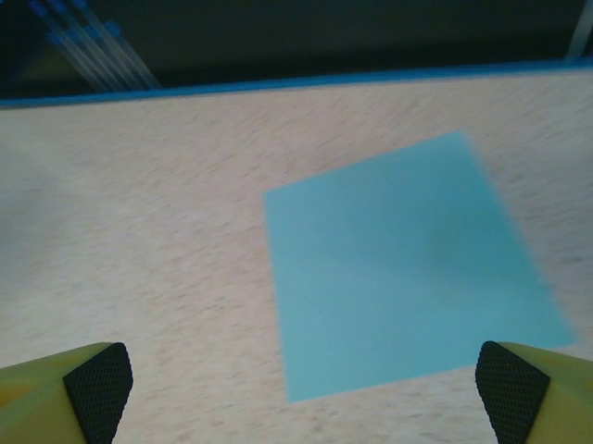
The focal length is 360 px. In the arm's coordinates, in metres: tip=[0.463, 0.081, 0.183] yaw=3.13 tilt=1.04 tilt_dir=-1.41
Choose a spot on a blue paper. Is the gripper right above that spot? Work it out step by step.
Blue paper: pixel (402, 265)
Spot straight below the gripper: (377, 413)
Gap right in the picture ≈ 0.031 m
Gap up in the picture ≈ 0.100 m
Picture right, in the arm's axes = (cos(yaw), sin(yaw)) = (cos(3.13), sin(3.13)) = (-1.000, 0.012)
Picture up, in the arm's axes = (-sin(yaw), cos(yaw)) = (-0.012, -1.000)
Move = gap right · picture right + gap up · picture up = 0.031 · (-1.000, 0.012) + 0.100 · (-0.012, -1.000) = (-0.032, -0.100) m
Target = tip + move = (0.463, 0.081) + (-0.032, -0.100) = (0.431, -0.019) m
Length of the move = √((-0.032)² + (-0.100)²) = 0.105 m
Lined up (within 0.02 m)? 0.105 ≥ 0.02, so no
